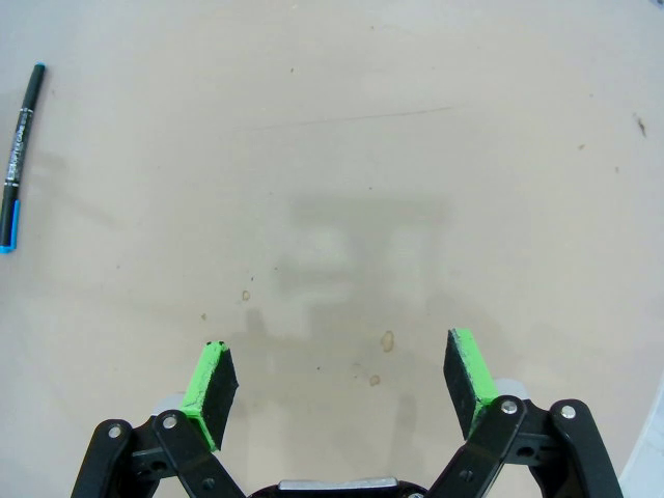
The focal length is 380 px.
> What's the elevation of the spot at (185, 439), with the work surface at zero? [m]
~0.112 m
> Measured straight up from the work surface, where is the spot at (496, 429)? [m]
~0.112 m
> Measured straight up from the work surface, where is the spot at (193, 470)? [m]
~0.122 m
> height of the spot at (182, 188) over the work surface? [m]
~0.000 m
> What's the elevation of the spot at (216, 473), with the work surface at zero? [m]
~0.122 m
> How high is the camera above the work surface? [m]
~0.190 m
